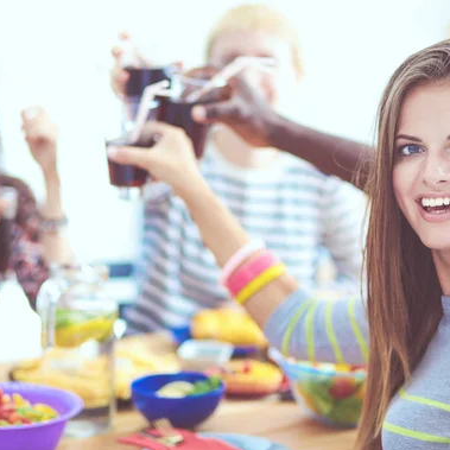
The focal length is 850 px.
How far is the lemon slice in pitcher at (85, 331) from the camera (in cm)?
153.7
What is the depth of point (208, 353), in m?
1.909
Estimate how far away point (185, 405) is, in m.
1.498
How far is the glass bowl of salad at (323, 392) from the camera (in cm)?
156.4
